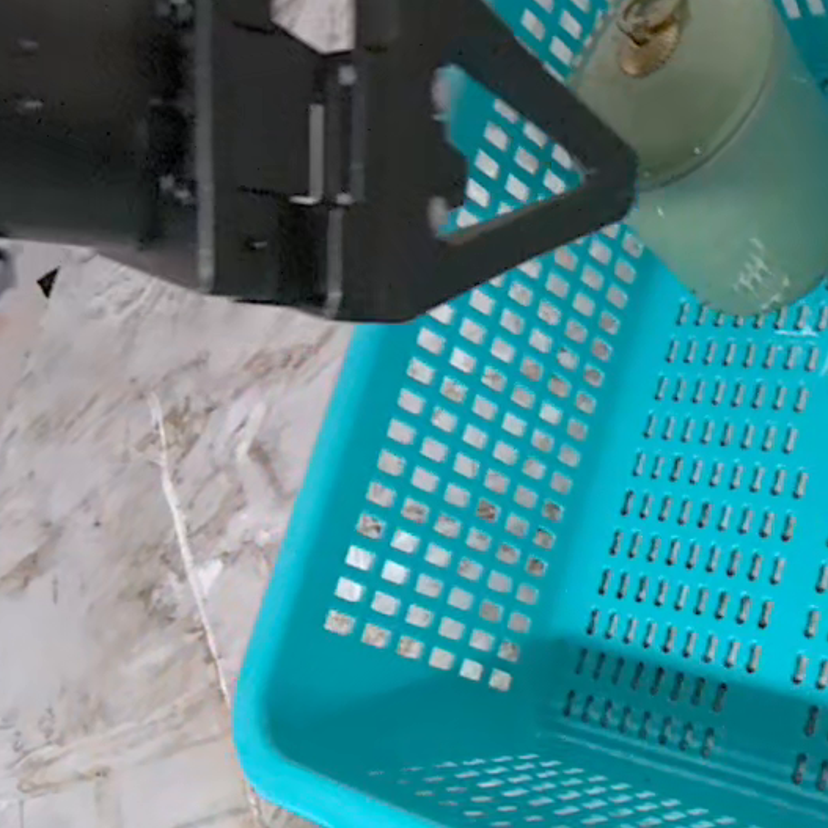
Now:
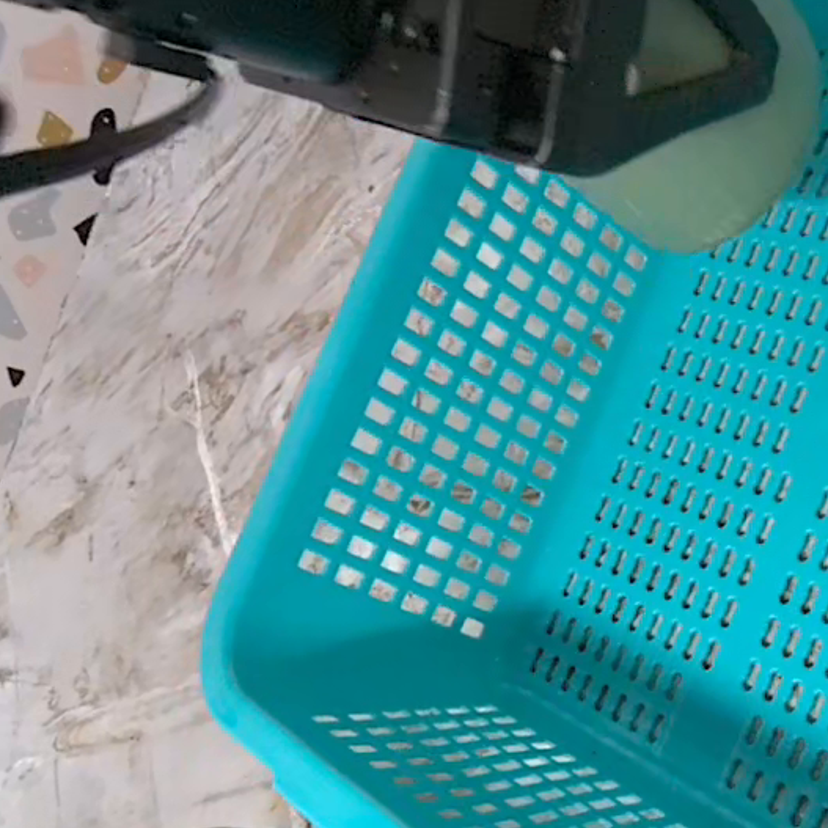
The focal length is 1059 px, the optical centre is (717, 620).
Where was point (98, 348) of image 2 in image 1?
[62, 395]
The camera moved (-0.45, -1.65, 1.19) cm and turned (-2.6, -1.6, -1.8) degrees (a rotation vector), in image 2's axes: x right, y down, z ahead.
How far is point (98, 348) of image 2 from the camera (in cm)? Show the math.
In image 1: (62, 395)
Lens distortion: small, but non-square pixels can throw off triangulation
Depth by eye ≈ 64.2 cm
